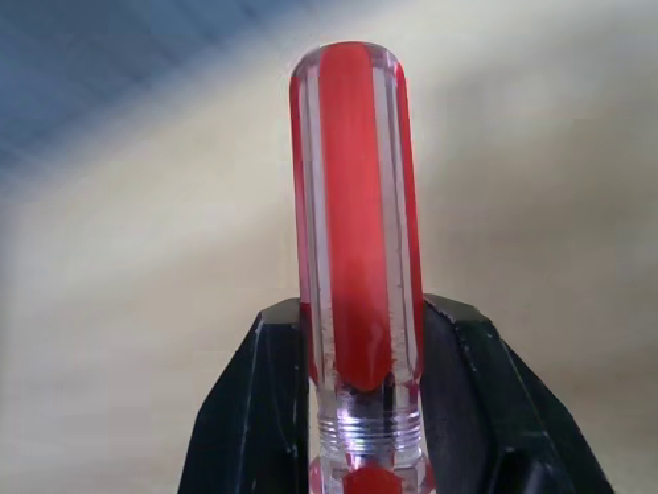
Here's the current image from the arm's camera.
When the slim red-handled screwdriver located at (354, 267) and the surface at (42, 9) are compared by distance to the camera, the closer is the slim red-handled screwdriver located at (354, 267).
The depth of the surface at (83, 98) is twenty-nine centimetres.
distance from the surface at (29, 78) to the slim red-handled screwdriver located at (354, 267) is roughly twenty-six centimetres
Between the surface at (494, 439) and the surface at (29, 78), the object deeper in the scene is the surface at (29, 78).
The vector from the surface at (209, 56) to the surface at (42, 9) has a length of eight centimetres.
